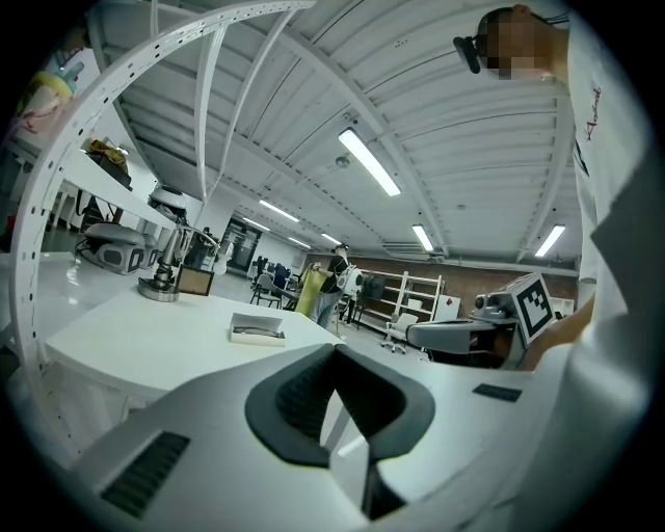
Of the surface at (249, 202) and the surface at (467, 309), the one sitting further away is the surface at (249, 202).
Of the surface at (251, 193) and the surface at (321, 149), the one sitting further away is the surface at (251, 193).
The surface at (400, 270) has a depth from the camera of 477 cm.
